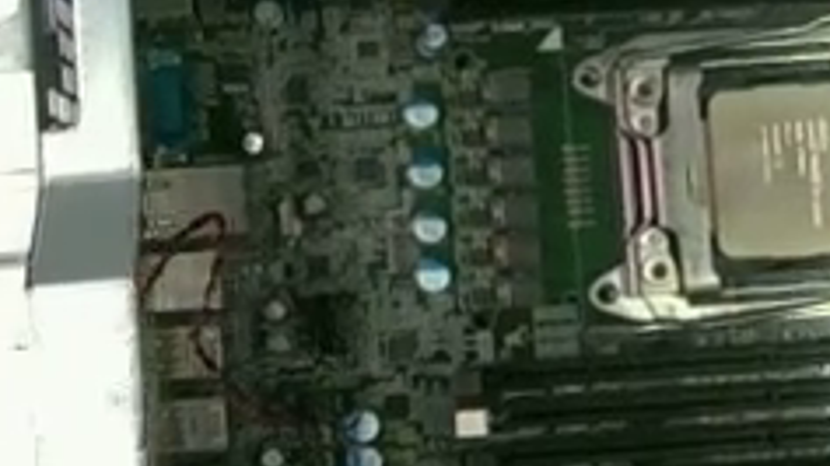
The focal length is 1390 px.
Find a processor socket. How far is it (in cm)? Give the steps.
Pixel: (775, 159)
Edges: (767, 31), (790, 310)
Span in the image = sqrt((790 - 767)^2 + (310 - 31)^2) = 280 px
Real span: about 7.2 cm
Distance from the camera = focal length * real span / span in the image = 1390 * 7.2 / 280 = 35.7 cm
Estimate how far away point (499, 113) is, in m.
0.357
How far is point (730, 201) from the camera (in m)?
0.352
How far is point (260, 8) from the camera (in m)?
0.356
